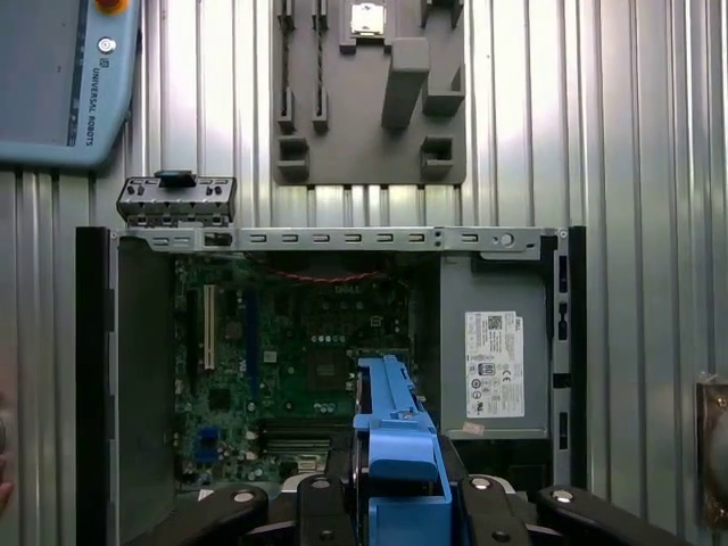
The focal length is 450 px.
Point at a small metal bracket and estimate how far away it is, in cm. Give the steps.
Position in the image: (175, 198)
Edge pixels: (118, 199), (233, 199)
Apparent size = 233 − 118 = 115 px
Real size ≈ 9.1 cm
Depth = focal length × real size ÷ apparent size = 450 × 9.1 ÷ 115 = 35.6 cm
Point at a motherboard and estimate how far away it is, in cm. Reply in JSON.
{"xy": [271, 340], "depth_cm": 46.8}
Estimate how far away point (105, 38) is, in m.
0.452
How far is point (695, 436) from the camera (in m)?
0.491
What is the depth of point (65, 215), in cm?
48.6
